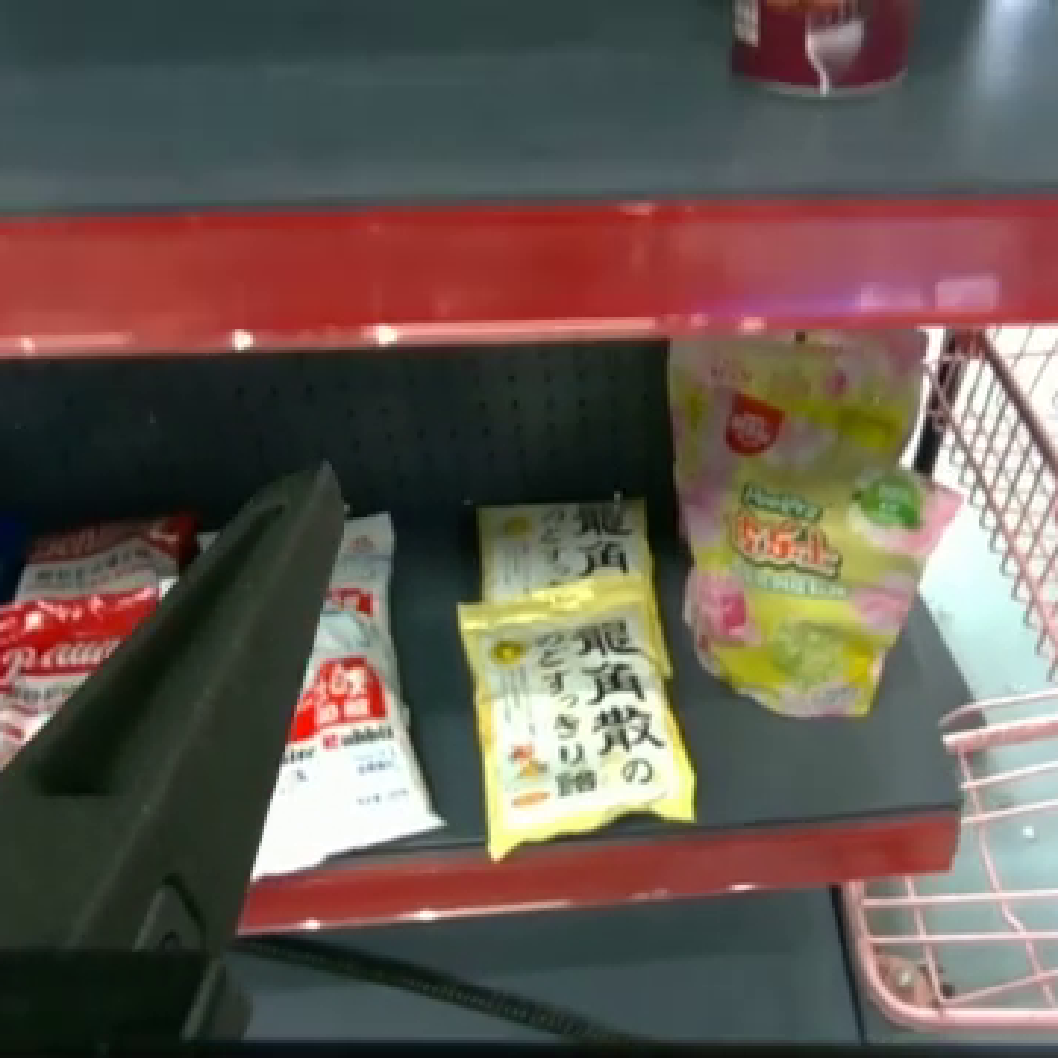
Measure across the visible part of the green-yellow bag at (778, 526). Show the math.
Physical span ≈ 16.3 cm
Endpoints: (683, 533), (953, 514)
Apparent span = √((953 − 683)² + (533 − 514)²) = 271 px
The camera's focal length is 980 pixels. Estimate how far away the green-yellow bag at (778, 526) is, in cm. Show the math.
Depth = focal length × physical span / apparent span = 980 × 16.3 / 271 = 58.9 cm
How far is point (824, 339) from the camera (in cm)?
61.2
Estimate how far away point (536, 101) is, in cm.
33.2
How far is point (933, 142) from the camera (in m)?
0.31
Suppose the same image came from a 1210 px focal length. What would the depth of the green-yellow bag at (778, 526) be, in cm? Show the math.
Depth = focal length × physical span / apparent span = 1210 × 16.3 / 271 = 72.8 cm
